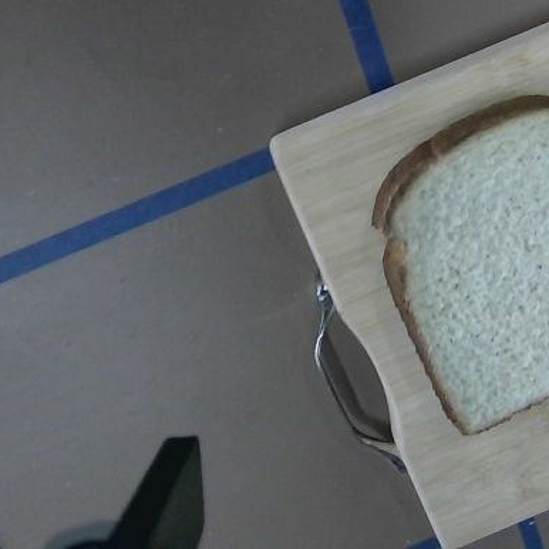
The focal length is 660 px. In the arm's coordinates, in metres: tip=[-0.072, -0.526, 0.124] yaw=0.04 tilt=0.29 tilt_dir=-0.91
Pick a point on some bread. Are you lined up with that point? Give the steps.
Bread: pixel (518, 270)
Going straight down, the gripper lands at: (330, 260)
Error right in the picture ≈ 0.075 m
Error up in the picture ≈ -0.006 m
Picture right, in the arm's axes = (cos(yaw), sin(yaw)) = (cos(0.04), sin(0.04)) = (0.999, 0.040)
Picture up, in the arm's axes = (-sin(yaw), cos(yaw)) = (-0.040, 0.999)
Move = error right × picture right + error up × picture up = 0.075 × (0.999, 0.040) + (-0.006) × (-0.040, 0.999) = (0.075, -0.003) m
Target = tip + move = (-0.072, -0.526) + (0.075, -0.003) = (0.003, -0.529) m
Distance to move = √(0.075² + (-0.003)²) = 0.075 m
Lined up (within 0.02 m)? 0.075 ≥ 0.02, so no
